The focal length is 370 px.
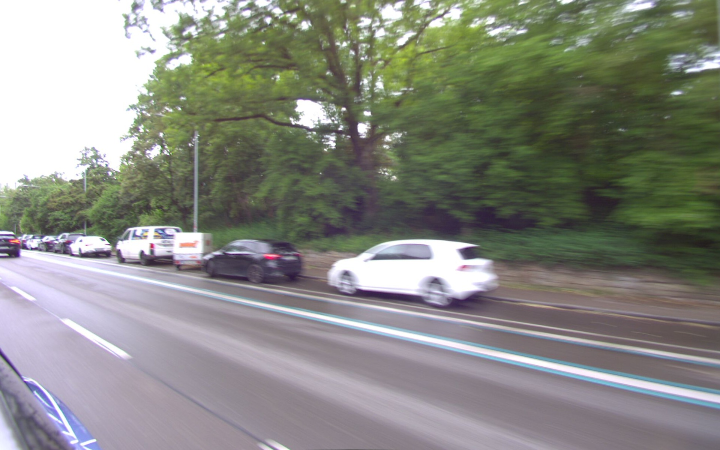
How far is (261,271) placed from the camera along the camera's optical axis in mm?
11978

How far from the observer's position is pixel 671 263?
864 centimetres

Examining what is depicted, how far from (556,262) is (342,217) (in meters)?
9.92

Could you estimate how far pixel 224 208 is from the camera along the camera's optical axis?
25777mm

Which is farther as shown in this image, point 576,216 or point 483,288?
point 576,216

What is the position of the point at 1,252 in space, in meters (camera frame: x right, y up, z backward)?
(-21.46, -1.70, -22.74)

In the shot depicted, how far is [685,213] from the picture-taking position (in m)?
7.93

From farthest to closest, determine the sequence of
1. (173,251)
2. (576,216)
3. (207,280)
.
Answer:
(173,251) > (207,280) > (576,216)

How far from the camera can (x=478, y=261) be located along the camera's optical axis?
838 centimetres

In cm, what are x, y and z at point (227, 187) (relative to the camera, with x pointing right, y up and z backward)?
(-786, 220, -2324)

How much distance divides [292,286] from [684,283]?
33.5ft

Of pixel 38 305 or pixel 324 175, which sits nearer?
pixel 38 305

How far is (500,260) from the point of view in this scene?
36.8 ft

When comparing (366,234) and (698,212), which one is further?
(366,234)

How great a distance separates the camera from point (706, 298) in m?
8.20

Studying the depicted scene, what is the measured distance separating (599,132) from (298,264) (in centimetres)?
1011

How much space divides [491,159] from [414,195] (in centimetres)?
296

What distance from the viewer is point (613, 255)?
931 cm

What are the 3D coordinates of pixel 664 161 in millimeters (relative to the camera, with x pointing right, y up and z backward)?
(7061, 1386, -8522)

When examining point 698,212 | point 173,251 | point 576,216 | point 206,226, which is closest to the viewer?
point 698,212

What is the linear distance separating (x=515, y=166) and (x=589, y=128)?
2560 millimetres

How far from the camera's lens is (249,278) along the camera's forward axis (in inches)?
483

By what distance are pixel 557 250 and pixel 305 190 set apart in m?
10.1
